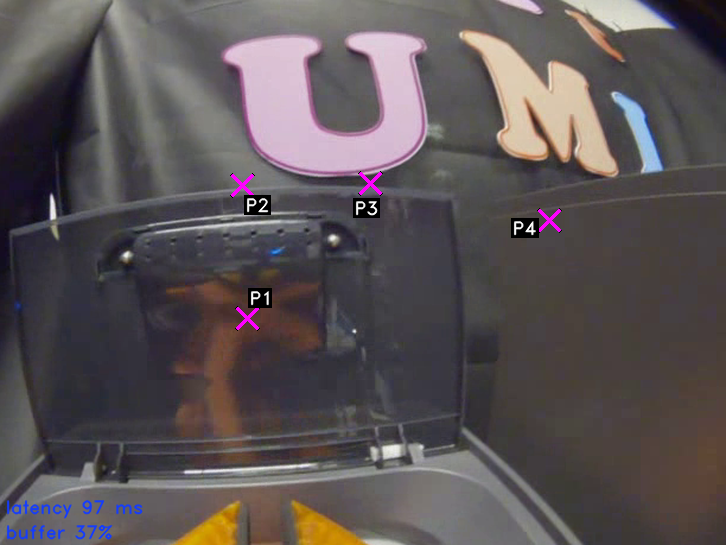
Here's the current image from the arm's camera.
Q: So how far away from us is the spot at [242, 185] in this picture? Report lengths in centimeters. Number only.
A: 50.3
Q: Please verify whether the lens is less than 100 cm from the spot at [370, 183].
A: yes
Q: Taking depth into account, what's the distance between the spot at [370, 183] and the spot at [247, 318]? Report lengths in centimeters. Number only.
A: 34.8
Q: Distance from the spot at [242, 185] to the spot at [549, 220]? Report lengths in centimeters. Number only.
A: 39.3
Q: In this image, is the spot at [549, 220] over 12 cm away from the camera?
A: yes
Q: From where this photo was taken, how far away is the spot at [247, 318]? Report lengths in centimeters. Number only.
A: 24.8
